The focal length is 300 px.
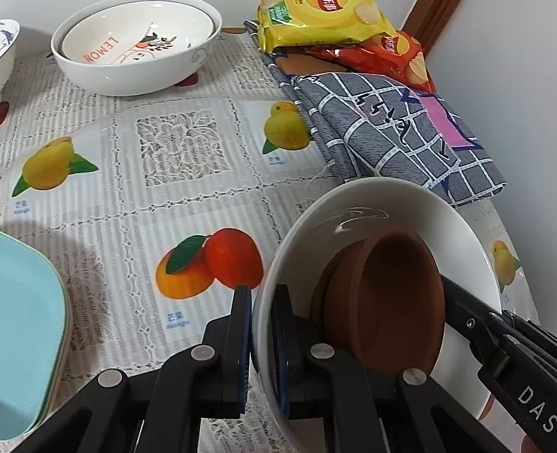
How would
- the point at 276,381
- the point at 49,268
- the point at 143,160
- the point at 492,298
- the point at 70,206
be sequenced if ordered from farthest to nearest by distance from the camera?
the point at 143,160 > the point at 70,206 > the point at 49,268 > the point at 492,298 > the point at 276,381

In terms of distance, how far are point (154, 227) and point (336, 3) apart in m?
0.363

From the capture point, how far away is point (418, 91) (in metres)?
0.385

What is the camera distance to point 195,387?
6.7 centimetres

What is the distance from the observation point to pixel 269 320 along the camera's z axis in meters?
0.089

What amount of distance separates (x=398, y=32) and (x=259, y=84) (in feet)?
0.865

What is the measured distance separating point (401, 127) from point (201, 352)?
340mm

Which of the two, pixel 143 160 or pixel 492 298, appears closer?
pixel 492 298

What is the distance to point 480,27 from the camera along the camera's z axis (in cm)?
37.9

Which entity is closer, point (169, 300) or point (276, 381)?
point (276, 381)

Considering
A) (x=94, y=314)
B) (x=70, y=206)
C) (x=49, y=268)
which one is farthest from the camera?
(x=70, y=206)

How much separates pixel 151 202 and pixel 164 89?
144mm

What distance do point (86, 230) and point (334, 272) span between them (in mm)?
201

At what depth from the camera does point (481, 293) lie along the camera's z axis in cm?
12.6

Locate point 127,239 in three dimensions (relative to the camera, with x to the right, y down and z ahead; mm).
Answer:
(-118, 11, 214)

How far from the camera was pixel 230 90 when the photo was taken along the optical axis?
320 mm

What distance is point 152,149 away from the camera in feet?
0.839

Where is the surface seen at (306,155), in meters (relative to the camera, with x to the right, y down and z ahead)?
(0.030, -0.074, 0.306)

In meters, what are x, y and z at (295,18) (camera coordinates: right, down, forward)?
(0.026, -0.267, 0.320)

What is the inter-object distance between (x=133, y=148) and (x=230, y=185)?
0.099 metres

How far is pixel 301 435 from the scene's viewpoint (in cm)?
7.9

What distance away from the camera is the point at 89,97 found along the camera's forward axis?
26.4 centimetres

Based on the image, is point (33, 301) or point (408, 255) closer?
point (408, 255)
